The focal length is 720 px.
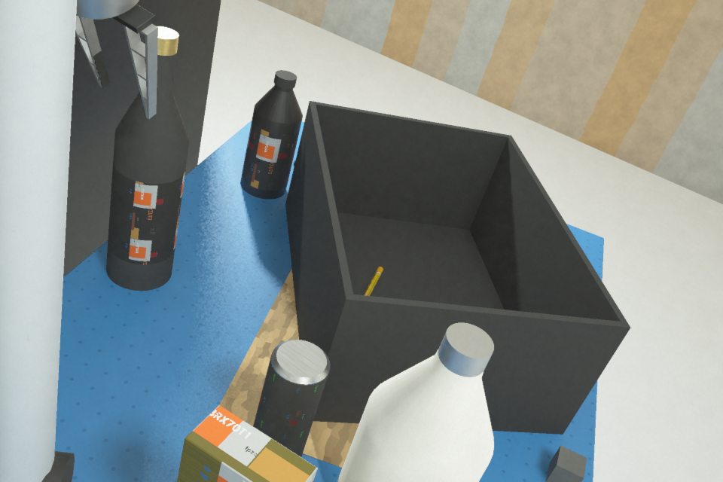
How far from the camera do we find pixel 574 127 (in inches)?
133.63

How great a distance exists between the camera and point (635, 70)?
3167mm

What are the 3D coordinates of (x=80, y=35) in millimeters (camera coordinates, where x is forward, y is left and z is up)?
(644, 251, 184)

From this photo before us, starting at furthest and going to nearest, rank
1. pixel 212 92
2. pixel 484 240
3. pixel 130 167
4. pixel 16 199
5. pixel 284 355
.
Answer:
pixel 212 92 → pixel 484 240 → pixel 130 167 → pixel 284 355 → pixel 16 199

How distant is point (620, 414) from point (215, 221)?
1403 millimetres

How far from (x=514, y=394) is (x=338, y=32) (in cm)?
321.4

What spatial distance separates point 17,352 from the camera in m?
0.430

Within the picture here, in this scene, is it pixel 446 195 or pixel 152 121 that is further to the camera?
pixel 446 195

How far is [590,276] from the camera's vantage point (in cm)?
79.9

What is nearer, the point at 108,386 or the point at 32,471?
the point at 32,471

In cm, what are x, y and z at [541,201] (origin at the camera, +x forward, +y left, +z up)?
(92.2, -23.1, 5.1)

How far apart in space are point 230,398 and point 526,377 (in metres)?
0.311

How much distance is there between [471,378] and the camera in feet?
1.407

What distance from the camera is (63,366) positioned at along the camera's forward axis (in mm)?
728

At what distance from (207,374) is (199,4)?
26.20 inches

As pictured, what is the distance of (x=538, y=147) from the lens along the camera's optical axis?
3.237 meters

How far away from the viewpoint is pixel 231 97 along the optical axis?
9.399 ft
